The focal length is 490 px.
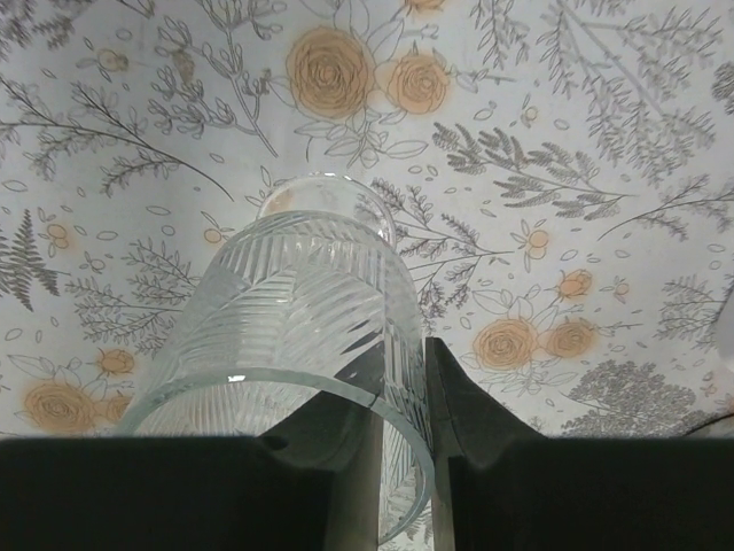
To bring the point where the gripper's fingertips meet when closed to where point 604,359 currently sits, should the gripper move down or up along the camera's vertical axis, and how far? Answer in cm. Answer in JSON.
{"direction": "down", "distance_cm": 3.4}

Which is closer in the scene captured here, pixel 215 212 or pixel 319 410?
pixel 319 410

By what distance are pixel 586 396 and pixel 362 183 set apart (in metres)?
0.205

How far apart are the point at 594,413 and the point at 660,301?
0.301 ft

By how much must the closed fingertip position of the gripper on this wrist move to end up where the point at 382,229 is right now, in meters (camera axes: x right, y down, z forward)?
(-0.004, -0.045, 0.113)

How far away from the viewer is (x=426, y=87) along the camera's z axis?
0.229 metres

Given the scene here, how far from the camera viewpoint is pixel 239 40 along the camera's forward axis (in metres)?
0.223

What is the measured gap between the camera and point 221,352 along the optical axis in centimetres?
10.8

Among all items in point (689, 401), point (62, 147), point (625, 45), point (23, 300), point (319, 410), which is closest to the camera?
point (319, 410)

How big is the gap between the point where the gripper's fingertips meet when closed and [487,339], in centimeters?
16.0

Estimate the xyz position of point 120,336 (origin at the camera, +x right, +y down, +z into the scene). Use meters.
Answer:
(-0.141, 0.036, 0.298)

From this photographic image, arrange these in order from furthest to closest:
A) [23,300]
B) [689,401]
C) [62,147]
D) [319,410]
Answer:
[689,401] → [23,300] → [62,147] → [319,410]

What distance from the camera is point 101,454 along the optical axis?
3.5 cm

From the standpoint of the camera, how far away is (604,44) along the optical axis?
217 millimetres

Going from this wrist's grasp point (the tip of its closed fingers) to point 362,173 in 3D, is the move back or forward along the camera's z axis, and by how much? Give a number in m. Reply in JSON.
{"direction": "forward", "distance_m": 0.100}

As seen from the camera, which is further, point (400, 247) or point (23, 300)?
point (23, 300)

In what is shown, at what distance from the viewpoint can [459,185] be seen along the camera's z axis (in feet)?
0.821

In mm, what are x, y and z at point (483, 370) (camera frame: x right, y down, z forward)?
(74, 60, 305)

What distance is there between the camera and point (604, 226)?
0.259m

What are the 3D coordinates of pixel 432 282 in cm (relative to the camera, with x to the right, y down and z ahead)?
(3.8, 0.4, 27.7)

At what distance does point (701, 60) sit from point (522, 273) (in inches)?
5.31

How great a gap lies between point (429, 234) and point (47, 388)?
9.86 inches

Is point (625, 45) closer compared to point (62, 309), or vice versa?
point (625, 45)

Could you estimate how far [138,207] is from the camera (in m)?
0.260

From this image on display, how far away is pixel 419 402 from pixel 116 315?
0.234 meters

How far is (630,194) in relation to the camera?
249 mm

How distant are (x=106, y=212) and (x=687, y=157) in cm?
30.0
